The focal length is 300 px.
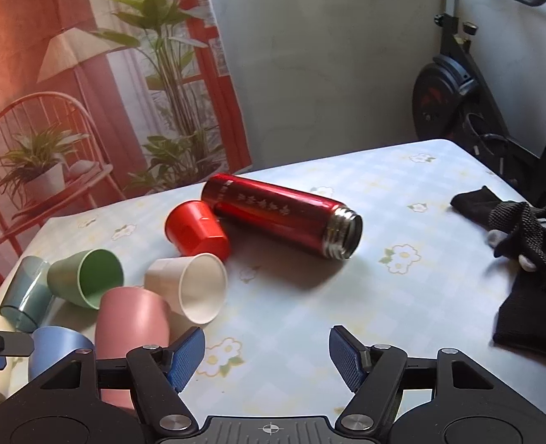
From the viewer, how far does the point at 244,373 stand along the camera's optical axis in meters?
0.23

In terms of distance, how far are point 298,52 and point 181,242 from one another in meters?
1.17

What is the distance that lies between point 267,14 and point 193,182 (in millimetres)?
777

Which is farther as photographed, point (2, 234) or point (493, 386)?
point (2, 234)

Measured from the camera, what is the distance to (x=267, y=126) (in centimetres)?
139.6

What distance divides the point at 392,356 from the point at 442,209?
12.94 inches

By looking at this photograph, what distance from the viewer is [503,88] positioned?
0.88 m

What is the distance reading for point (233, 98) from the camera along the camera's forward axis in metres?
1.05

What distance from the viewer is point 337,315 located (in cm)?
26.4

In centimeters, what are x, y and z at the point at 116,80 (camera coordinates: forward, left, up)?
(78.8, 47.0, 44.7)

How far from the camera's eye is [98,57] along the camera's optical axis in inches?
28.33

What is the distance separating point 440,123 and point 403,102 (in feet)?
1.13

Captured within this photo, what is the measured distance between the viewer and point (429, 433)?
0.05 m

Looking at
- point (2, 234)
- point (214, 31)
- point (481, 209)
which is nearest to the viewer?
point (481, 209)

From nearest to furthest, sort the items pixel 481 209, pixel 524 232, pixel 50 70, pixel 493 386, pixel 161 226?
pixel 493 386 < pixel 524 232 < pixel 481 209 < pixel 161 226 < pixel 50 70

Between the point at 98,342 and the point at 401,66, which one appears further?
the point at 401,66

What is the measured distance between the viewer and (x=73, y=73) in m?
0.69

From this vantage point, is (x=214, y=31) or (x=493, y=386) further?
(x=214, y=31)

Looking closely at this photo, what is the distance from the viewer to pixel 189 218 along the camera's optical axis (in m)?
0.34

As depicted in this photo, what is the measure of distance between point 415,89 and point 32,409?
1454 mm

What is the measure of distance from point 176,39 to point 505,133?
3.458 ft

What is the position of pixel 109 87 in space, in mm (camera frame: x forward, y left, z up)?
(785, 489, 425)

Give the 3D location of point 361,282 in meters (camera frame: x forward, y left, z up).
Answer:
(0.289, -0.087, -0.058)
